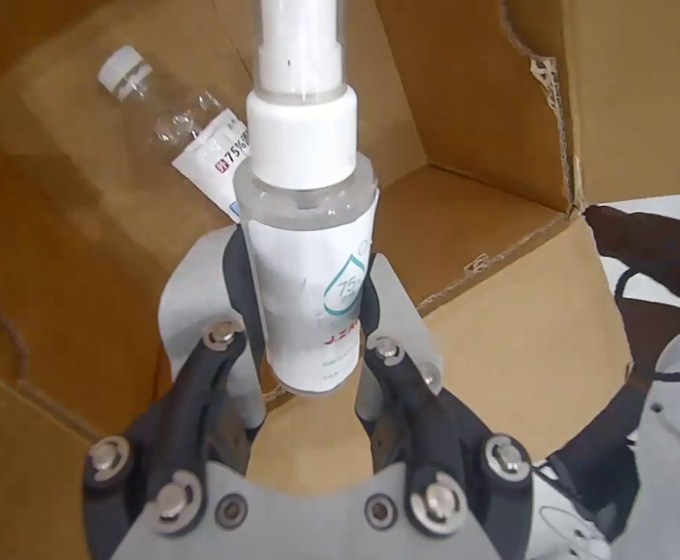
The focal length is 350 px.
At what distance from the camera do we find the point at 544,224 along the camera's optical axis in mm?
212

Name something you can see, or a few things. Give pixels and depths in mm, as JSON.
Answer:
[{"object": "cardboard box", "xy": [476, 18], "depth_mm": 184}, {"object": "spray bottle", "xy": [301, 164], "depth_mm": 86}]

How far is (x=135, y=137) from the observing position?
241mm

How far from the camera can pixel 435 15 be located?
211 millimetres

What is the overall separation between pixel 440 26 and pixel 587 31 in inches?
3.50

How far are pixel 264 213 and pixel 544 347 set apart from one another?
7.77 inches

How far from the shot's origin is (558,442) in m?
0.226

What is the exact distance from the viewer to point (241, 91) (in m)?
0.253

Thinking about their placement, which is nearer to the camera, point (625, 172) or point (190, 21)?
point (625, 172)

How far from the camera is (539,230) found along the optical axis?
21.2 centimetres

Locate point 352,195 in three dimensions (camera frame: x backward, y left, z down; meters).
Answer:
(-0.095, -0.003, -0.023)

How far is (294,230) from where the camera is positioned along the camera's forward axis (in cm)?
9.4

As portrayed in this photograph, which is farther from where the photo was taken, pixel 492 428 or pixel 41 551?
pixel 492 428

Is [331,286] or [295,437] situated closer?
[331,286]

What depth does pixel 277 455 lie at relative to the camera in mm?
198

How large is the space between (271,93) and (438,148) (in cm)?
25.4

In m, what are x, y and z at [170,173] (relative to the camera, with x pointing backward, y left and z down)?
(-0.260, 0.133, -0.083)

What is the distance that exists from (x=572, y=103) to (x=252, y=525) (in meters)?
0.220
